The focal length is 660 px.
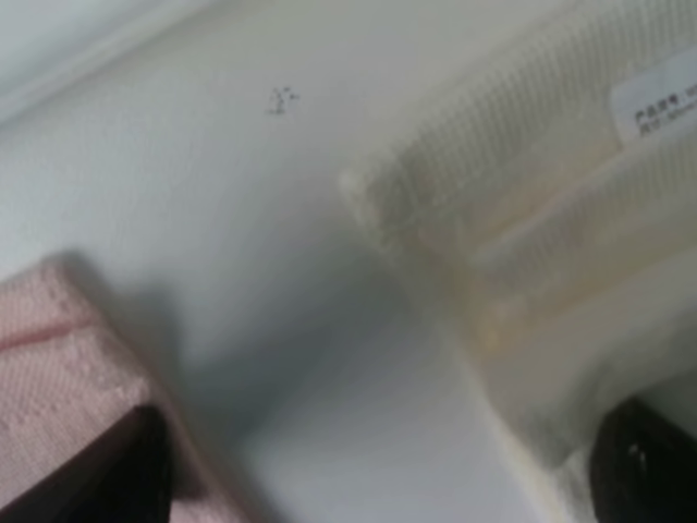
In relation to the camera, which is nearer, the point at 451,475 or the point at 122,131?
the point at 122,131

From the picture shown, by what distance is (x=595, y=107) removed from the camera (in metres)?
0.099

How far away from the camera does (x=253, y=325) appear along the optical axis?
4.28 inches

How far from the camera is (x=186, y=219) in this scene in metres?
0.102

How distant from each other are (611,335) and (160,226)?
0.075 meters

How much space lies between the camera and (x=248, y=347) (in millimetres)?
110

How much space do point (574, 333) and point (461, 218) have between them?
29mm

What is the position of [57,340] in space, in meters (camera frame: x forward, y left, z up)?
(0.106, 0.046, -0.013)

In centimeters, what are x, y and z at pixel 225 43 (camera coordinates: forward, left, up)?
(9.3, 1.7, 3.0)

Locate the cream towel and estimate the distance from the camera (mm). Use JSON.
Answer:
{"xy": [543, 217], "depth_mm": 104}

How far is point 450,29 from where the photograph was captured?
0.094m

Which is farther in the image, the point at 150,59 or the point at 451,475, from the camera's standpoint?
the point at 451,475

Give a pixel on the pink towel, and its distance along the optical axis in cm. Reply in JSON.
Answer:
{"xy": [53, 372], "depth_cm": 10.8}

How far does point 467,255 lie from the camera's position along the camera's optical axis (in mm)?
106

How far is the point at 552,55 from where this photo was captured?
0.315 feet

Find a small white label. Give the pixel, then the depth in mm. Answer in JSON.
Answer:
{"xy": [659, 105], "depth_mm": 99}

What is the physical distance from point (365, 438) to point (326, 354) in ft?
0.059

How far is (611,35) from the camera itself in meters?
0.095
